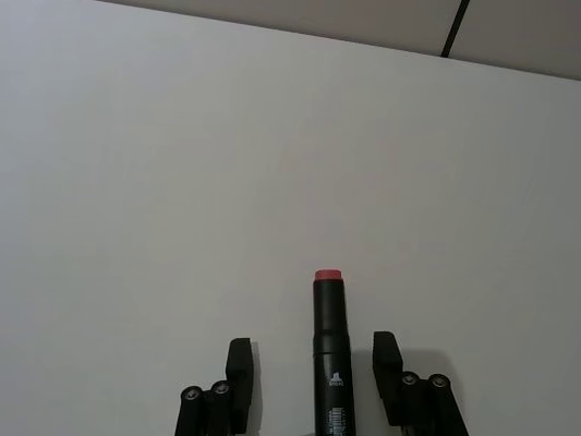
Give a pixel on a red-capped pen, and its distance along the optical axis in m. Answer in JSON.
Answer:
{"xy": [329, 328], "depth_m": 0.170}

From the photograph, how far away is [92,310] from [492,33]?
27.0 cm

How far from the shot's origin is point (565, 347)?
20.0 cm

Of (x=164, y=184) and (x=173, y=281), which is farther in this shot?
(x=164, y=184)

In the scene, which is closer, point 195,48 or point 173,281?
point 173,281

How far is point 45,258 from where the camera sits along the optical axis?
8.45 inches

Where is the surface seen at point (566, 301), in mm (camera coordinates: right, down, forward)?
(142, 43, 213)

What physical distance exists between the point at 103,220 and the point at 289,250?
0.10 metres

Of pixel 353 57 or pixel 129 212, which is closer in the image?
pixel 129 212

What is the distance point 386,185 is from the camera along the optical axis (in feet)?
0.79

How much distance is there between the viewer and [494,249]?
0.742 ft

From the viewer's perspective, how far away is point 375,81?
26.7 centimetres

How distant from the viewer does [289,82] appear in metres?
0.27

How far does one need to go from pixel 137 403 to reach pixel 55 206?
116mm

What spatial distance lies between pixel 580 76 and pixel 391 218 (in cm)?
16.3

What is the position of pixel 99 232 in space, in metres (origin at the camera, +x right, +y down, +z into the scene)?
(-0.098, 0.008, 0.224)

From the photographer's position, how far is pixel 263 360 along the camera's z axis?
191 mm

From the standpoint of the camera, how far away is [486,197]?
9.36 inches
